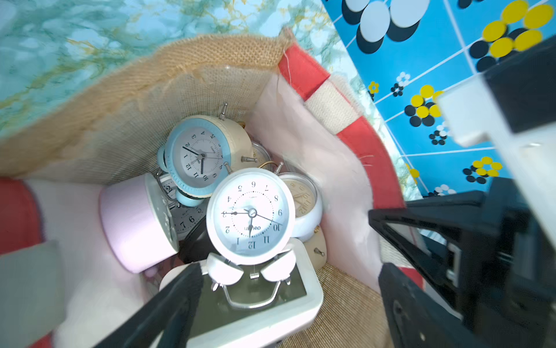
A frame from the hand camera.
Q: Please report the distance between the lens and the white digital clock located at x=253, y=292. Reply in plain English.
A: Along the camera's viewing axis, the white digital clock located at x=253, y=292 is 7 inches out.
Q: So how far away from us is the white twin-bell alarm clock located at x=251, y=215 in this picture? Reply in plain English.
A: From where the picture was taken, the white twin-bell alarm clock located at x=251, y=215 is about 7 inches away.
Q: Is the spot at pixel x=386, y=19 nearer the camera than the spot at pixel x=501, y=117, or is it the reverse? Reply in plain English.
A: Of the spot at pixel x=386, y=19 and the spot at pixel x=501, y=117, the shallower in depth is the spot at pixel x=501, y=117.
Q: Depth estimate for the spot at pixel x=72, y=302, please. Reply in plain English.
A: The z-distance from the camera to the spot at pixel x=72, y=302 is 4 inches.
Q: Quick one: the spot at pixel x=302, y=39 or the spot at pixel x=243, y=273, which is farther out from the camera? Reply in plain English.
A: From the camera's viewpoint, the farther of the spot at pixel x=243, y=273 and the spot at pixel x=302, y=39 is the spot at pixel x=302, y=39.
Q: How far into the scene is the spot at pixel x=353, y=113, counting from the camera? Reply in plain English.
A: Measured from the camera, the spot at pixel x=353, y=113 is 6 inches away.
